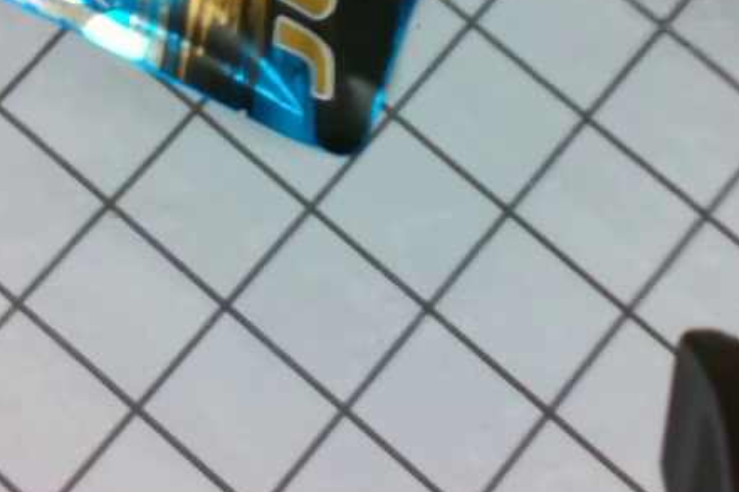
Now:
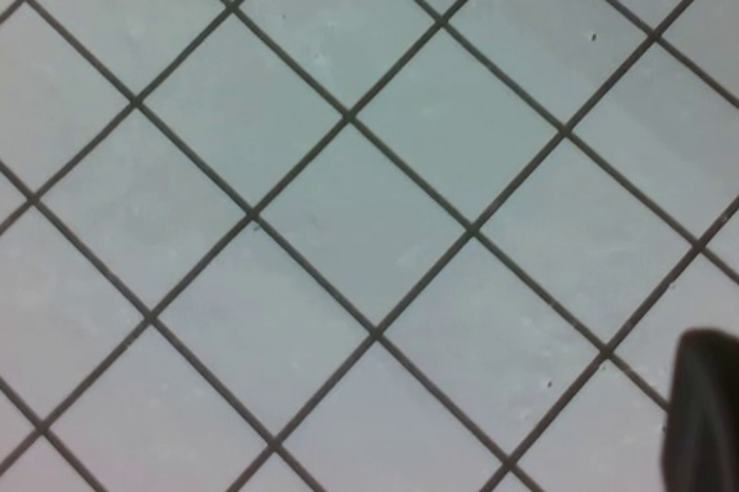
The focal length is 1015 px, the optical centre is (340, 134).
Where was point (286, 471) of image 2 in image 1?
[149, 431]
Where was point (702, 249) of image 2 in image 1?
[513, 213]
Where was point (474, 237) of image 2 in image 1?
[312, 213]
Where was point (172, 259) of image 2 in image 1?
[36, 248]
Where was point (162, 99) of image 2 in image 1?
[19, 100]
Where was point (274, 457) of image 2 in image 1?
[137, 420]
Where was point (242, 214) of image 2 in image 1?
[100, 203]
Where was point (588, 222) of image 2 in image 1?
[413, 194]
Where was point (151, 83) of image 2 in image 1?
[8, 84]
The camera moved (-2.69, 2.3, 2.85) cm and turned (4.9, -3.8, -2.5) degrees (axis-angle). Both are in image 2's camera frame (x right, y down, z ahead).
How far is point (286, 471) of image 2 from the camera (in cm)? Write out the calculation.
Match in image 1: (149, 431)
Lens distortion: small
With the camera's turn undone = (149, 431) rotated by (-4.9, 3.8, 2.5) degrees = (199, 517)
Disparity in x = 199 - 286 = -87 px
Pixels from centre = 199 - 340 = -141 px
Depth = (focal length * move right - pixels from centre * move ahead) / disparity = (1015 * (-2.69) - (-141) * 2.85) / (-87) = (-2730.35 - (-401.85)) / (-87) = -2328.5 / (-87) = 26.8 cm
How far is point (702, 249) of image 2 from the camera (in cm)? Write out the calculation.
Match in image 1: (513, 213)
Lens distortion: small
With the camera's turn undone = (513, 213) rotated by (-4.9, 3.8, 2.5) degrees = (580, 312)
Disparity in x = 580 - 702 = -122 px
Pixels from centre = 580 - 340 = 240 px
Depth = (focal length * move right - pixels from centre * move ahead) / disparity = (1015 * (-2.69) - 240 * 2.85) / (-122) = (-2730.35 - 684) / (-122) = -3414.35 / (-122) = 28.0 cm
